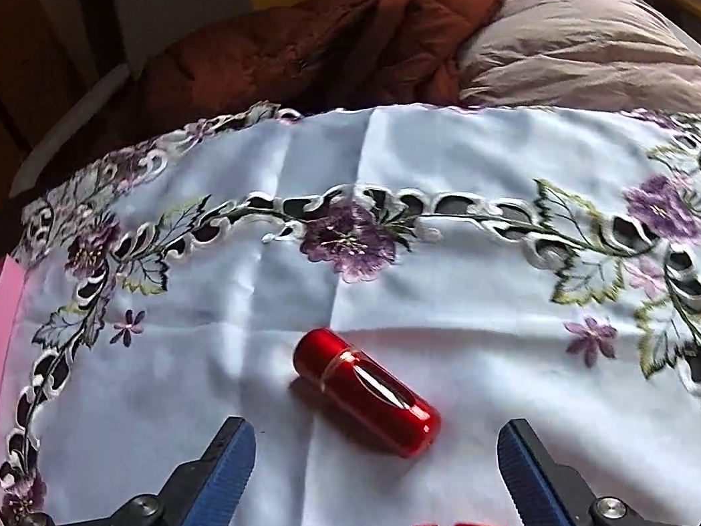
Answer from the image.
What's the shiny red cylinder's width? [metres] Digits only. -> 0.023
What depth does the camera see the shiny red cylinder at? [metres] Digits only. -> 0.167
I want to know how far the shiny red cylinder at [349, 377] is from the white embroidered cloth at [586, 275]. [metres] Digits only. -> 0.137
